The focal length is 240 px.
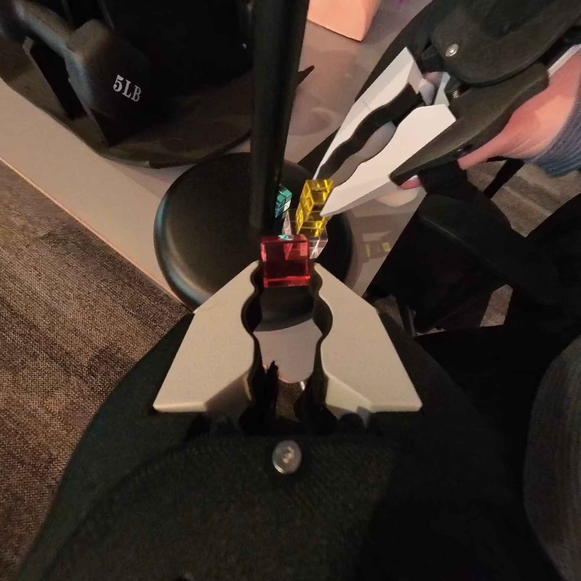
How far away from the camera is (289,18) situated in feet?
0.390

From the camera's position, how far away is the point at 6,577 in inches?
24.70

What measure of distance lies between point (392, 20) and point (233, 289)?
2.940 ft

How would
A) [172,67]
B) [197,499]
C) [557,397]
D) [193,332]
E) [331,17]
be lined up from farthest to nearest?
[331,17]
[172,67]
[557,397]
[193,332]
[197,499]

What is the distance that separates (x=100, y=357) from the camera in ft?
2.758

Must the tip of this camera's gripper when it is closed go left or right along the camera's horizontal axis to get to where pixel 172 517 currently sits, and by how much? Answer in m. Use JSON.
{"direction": "left", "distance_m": 0.021}

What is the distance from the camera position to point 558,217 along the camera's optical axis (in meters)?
0.668

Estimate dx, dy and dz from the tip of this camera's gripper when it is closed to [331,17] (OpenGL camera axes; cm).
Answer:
(8.8, 56.9, -37.0)

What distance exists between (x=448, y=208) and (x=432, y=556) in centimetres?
45.2

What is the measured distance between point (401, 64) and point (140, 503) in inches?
9.13

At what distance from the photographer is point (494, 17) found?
0.380 ft

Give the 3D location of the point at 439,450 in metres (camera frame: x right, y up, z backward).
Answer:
(0.033, -0.036, -0.055)

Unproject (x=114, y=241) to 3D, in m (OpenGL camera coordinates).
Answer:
(-0.205, 0.057, -0.284)

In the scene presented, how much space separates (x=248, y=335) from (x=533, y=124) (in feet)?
0.645

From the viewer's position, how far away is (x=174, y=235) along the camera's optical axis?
26.4 centimetres

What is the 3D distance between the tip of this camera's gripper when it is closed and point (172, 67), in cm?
36.5

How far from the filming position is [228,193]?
29.5 cm

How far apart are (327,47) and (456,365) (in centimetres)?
65.2

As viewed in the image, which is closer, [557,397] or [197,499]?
[197,499]

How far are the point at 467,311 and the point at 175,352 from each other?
0.726 metres

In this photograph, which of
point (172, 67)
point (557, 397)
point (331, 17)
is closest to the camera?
point (557, 397)

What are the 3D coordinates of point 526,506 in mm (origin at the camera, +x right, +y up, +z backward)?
(145, -133, -150)

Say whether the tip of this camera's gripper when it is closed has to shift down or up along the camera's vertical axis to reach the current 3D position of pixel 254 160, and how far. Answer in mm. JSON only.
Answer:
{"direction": "up", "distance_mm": 91}

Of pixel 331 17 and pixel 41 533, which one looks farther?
pixel 331 17

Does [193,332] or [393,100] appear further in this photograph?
[393,100]

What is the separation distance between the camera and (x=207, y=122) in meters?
0.361

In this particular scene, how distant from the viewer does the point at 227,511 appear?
0.043 meters
